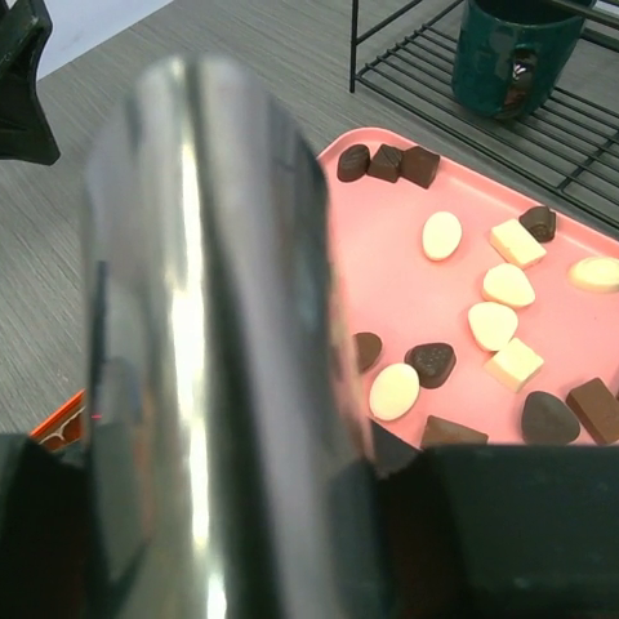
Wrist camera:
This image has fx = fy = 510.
Would shifting the pink tray at column 404, row 297 to the right be the way to align it with the stationary gripper?
1. No
2. Yes
-> 1.
The pink tray at column 404, row 297 is the goal: which vertical direction on screen gets the green mug there?
1. up
2. down
-> 2.
which way does the pink tray at column 404, row 297 need to move to get to the green mug? left or right?
1. left
2. right
-> 2.
